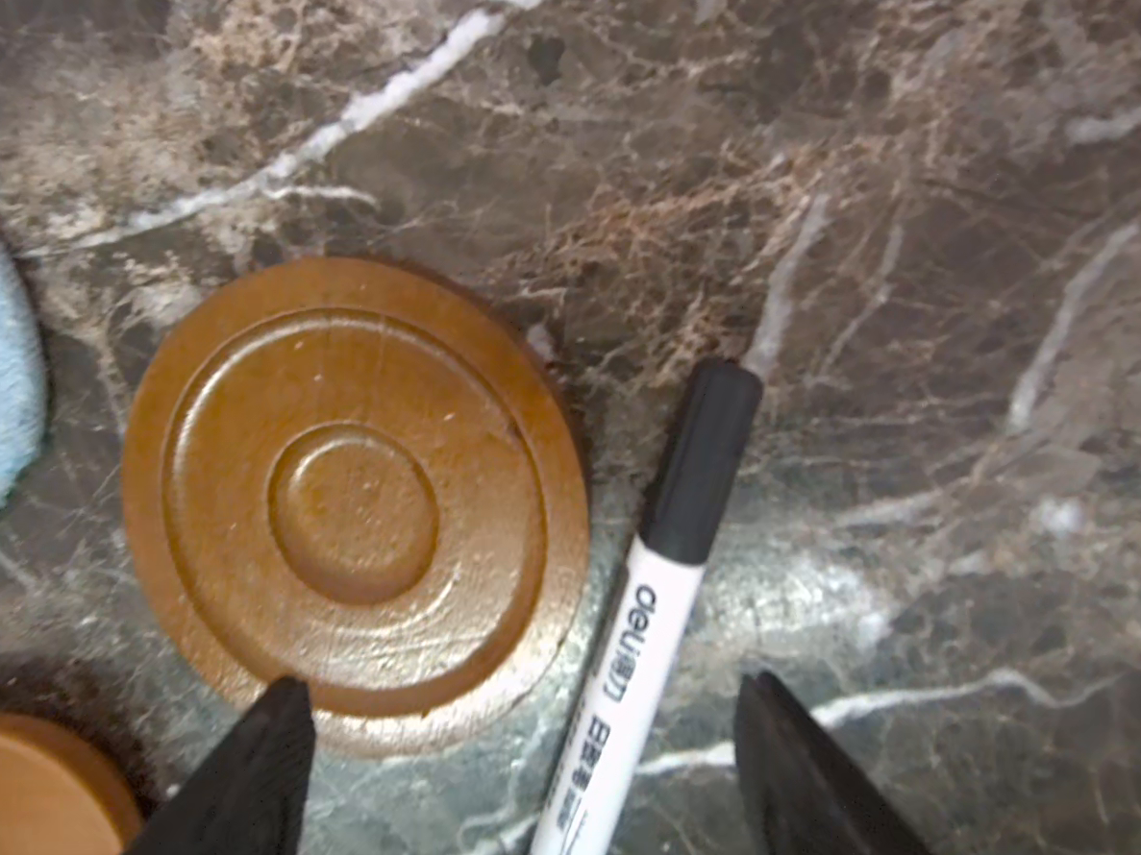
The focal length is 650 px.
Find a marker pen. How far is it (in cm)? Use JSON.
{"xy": [631, 668], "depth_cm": 13.6}
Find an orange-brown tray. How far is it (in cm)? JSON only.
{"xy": [2, 804], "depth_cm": 18.1}
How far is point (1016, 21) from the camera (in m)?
0.121
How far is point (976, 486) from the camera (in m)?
0.135
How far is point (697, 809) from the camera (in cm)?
15.5
